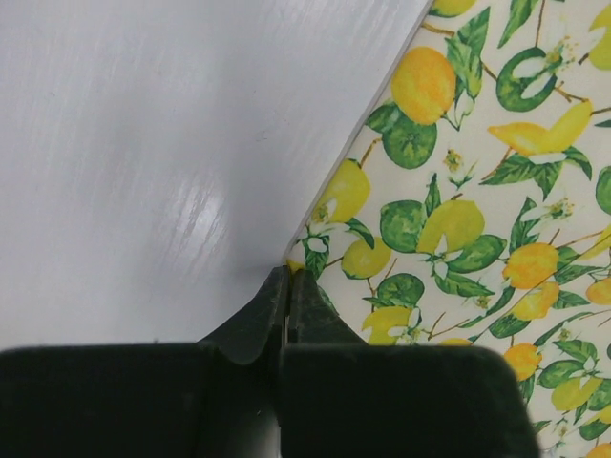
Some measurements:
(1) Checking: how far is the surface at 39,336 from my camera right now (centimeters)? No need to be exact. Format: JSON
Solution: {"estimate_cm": 15}
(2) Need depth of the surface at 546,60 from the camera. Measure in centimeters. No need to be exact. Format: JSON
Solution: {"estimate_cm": 12}
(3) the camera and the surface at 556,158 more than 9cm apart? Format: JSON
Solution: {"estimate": true}
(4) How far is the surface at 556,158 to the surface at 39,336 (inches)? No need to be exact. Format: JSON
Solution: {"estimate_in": 8}
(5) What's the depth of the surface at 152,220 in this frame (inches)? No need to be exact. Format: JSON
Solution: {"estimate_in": 5}
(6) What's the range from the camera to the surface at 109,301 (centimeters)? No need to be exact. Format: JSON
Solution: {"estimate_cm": 14}
